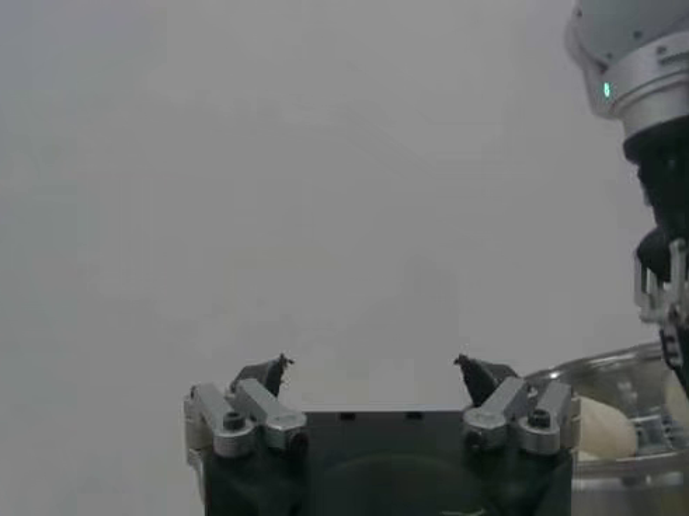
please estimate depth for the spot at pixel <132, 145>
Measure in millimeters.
637 millimeters from the camera.
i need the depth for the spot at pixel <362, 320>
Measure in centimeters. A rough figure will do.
It's 64 centimeters away.
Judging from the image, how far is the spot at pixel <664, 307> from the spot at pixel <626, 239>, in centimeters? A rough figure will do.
Roughly 45 centimeters in a straight line.
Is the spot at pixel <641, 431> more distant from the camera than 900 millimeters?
no
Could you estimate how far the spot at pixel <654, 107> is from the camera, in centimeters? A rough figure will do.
Approximately 29 centimeters.
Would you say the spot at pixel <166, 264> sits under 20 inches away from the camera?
no
